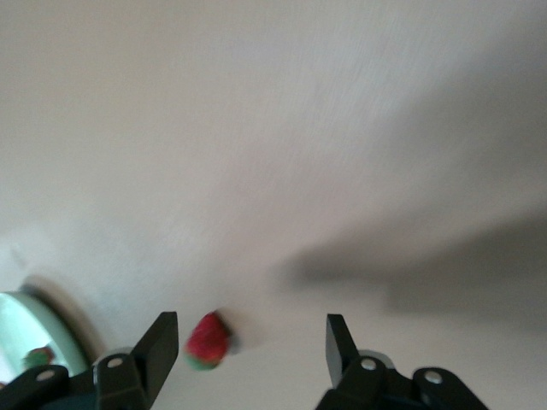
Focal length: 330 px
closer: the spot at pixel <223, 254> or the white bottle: can't see any white bottle
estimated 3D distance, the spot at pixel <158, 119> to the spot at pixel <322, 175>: 11.7cm
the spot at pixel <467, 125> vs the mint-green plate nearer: the spot at pixel <467, 125>
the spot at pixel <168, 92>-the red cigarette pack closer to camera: not in this picture
